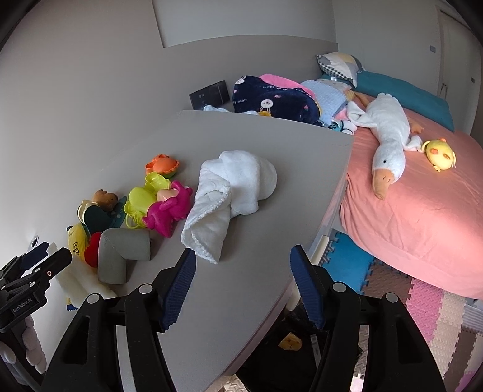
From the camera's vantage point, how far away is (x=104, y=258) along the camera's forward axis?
15.0 cm

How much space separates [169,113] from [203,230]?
1.585 feet

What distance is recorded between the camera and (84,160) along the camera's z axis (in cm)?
35.0

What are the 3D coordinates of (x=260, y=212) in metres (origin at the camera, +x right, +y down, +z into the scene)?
(0.021, 0.017, 0.209)

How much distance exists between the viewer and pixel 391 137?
0.603 metres

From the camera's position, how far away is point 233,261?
0.565ft

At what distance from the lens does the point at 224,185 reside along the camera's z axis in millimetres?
185

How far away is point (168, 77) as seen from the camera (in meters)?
0.452

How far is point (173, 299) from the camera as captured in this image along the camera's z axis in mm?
74

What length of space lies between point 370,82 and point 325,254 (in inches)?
59.13

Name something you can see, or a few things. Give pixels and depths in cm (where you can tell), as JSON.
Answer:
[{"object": "wrapper", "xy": [76, 243]}, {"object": "dark bin", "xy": [290, 345], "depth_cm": 57.4}, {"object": "bed", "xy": [430, 212]}]

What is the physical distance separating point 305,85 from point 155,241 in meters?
1.031

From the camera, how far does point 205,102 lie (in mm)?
595

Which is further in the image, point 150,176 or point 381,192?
point 381,192

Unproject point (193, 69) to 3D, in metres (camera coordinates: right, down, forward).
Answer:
(-0.155, -0.410, 0.502)

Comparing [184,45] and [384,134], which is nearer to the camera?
[184,45]

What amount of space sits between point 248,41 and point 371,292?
128.1 centimetres
